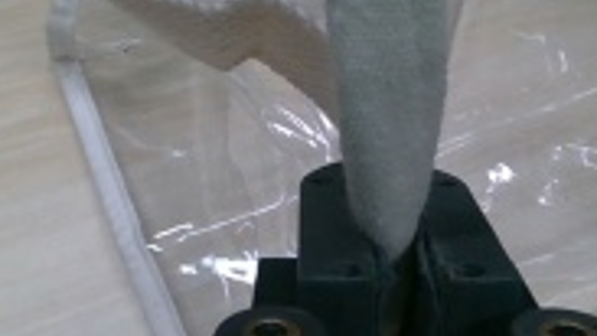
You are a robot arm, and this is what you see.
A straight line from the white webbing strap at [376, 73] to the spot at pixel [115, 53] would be 24.1 cm long.
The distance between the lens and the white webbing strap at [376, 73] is 8.0 cm.
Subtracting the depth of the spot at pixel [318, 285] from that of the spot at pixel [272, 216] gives 18.4 cm.
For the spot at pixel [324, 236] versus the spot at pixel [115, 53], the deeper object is the spot at pixel [115, 53].
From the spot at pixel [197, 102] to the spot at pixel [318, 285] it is 21.8 cm.
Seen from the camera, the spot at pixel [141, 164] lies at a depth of 27.6 cm.
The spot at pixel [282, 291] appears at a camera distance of 8.6 cm.
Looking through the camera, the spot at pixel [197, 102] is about 29.0 cm away.
